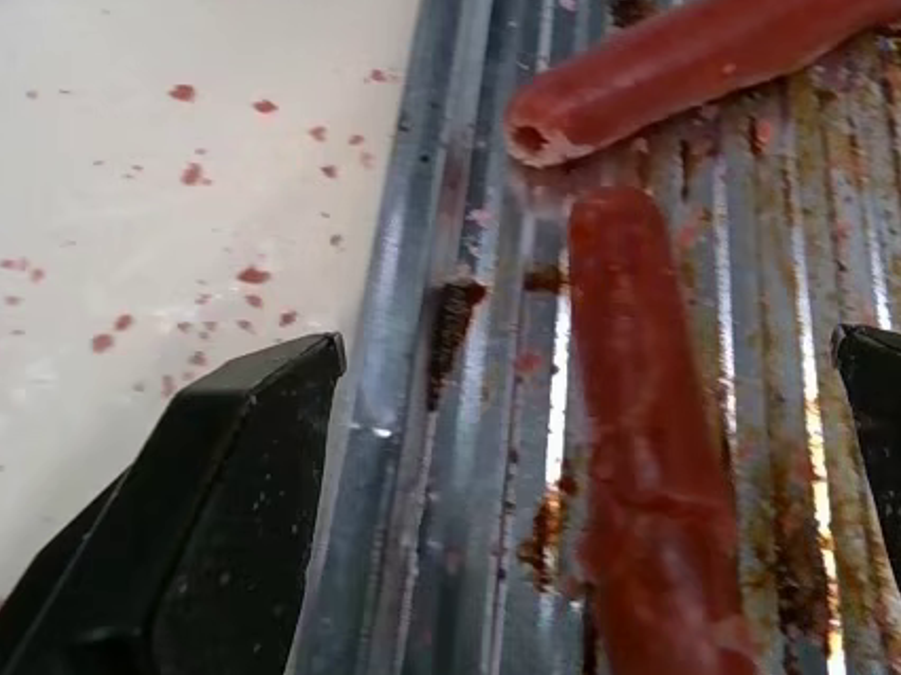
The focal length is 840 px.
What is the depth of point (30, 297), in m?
0.132
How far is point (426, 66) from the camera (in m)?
0.148
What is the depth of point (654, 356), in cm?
11.2
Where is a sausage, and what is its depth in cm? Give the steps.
Location: (656, 511)
Edges: (589, 509), (731, 485)
Span in pixels = √((731 − 589)² + (509 − 485)²) = 144 px
Real span ≈ 1.8 cm
Depth = focal length × real span / span in pixels = 840 × 1.8 / 144 = 10.5 cm
